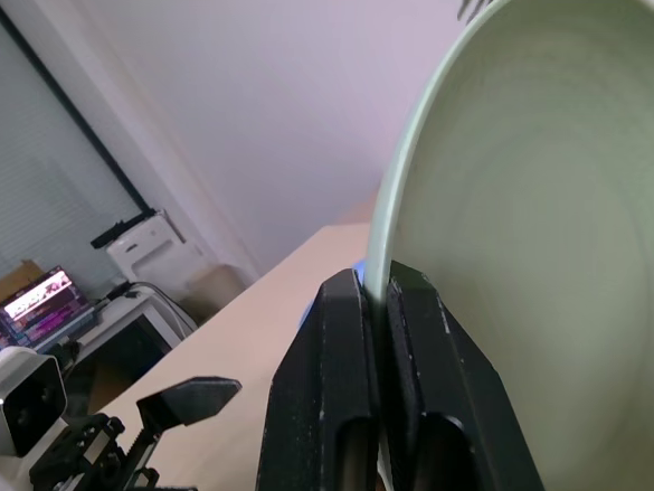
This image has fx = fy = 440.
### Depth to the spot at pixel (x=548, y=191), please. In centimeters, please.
The camera is 13.9 centimeters from the spot at pixel (x=548, y=191).

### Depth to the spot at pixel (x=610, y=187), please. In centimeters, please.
The camera is 15.5 centimeters from the spot at pixel (x=610, y=187).

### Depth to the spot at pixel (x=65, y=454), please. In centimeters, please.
The camera is 23.5 centimeters from the spot at pixel (x=65, y=454).

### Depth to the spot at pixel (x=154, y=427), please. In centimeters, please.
The camera is 28.0 centimeters from the spot at pixel (x=154, y=427).

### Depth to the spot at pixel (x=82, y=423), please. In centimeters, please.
The camera is 25.8 centimeters from the spot at pixel (x=82, y=423).

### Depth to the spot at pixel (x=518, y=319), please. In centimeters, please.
The camera is 13.1 centimeters from the spot at pixel (x=518, y=319).

